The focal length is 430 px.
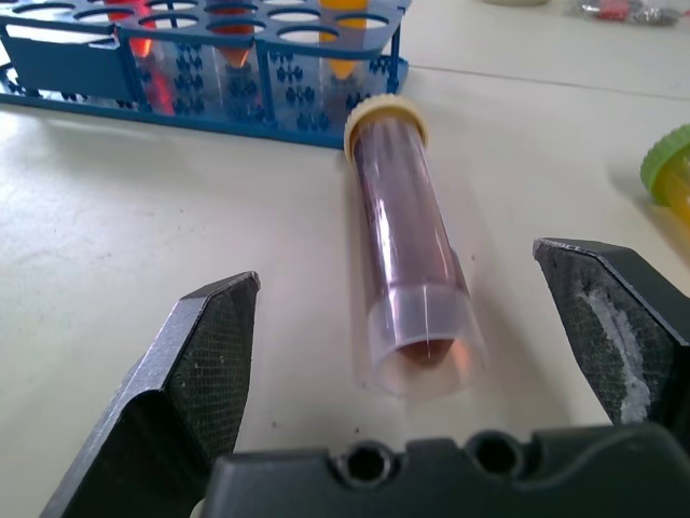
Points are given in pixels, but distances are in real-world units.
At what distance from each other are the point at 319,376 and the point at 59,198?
125 millimetres

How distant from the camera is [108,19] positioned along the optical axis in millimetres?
209

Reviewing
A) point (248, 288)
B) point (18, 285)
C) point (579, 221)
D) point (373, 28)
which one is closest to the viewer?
point (248, 288)

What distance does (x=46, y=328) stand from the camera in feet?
0.386

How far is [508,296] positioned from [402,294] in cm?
4.6

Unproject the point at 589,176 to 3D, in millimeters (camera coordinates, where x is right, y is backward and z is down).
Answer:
(109, -185, -36)

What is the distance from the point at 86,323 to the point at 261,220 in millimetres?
63

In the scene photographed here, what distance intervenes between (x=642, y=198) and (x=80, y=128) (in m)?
0.253

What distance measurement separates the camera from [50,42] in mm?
192

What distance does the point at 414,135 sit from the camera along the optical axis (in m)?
0.160

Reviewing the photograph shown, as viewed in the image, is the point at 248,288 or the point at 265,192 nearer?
the point at 248,288

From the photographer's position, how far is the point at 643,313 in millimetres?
63

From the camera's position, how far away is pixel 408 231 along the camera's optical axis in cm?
11.9

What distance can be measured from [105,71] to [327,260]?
0.485 ft

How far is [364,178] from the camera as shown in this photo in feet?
0.485

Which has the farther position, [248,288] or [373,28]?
[373,28]

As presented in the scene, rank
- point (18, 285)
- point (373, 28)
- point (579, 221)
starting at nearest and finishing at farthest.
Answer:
point (18, 285) < point (579, 221) < point (373, 28)

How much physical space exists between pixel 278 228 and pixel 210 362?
81 mm

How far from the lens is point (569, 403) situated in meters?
0.106

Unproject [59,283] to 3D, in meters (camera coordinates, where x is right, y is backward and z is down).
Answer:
(-0.086, -0.129, 0.008)

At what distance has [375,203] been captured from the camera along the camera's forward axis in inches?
5.24

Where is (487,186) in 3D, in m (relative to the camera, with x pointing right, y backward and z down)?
(0.062, -0.178, -0.030)

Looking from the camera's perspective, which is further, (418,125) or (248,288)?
(418,125)
